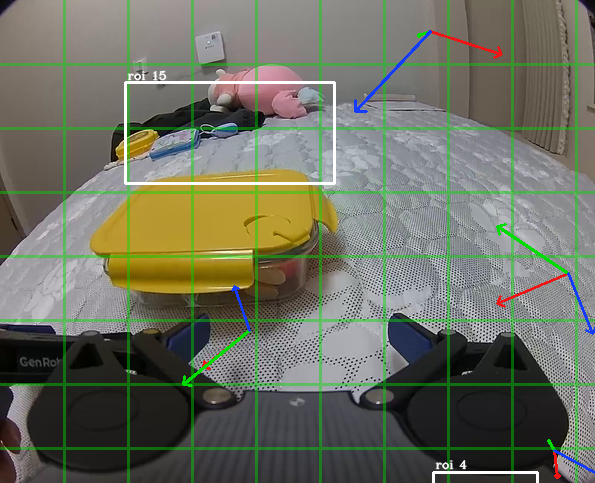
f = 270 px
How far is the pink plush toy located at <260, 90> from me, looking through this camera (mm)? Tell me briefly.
Close to 907 millimetres.
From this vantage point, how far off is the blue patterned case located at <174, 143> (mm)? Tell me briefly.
Depth: 700 millimetres.
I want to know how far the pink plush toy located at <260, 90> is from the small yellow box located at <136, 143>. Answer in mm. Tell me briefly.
Somewhere around 489 millimetres.
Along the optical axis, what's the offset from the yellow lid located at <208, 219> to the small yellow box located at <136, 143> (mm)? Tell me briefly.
Looks like 538 millimetres.
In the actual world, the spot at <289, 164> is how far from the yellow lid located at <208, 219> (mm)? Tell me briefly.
Around 313 millimetres, point to point.
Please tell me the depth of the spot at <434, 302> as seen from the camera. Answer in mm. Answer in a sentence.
Its depth is about 199 millimetres.
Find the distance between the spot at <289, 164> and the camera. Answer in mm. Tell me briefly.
495 millimetres, roughly.
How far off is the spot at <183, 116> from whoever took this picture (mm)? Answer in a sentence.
I'd say 910 millimetres.
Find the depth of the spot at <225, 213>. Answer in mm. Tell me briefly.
223 millimetres.
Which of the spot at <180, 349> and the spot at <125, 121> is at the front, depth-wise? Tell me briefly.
The spot at <180, 349>, I think.
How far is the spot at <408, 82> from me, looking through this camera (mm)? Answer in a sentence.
The spot at <408, 82> sits about 1152 millimetres away.
